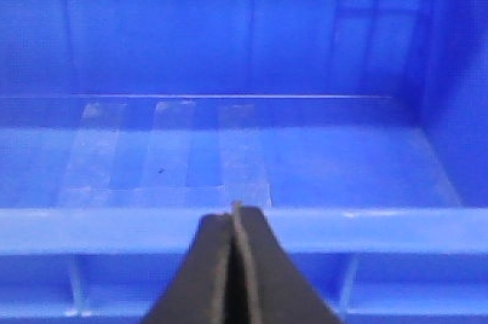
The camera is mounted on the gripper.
Give me the depth of the box located at column 202, row 229. (Unit: cm) Leave out the unit. -> 10.4
Estimate the left/right move needed to align the gripper with the box located at column 202, row 229. (Unit: cm) -> 0.6 to the left
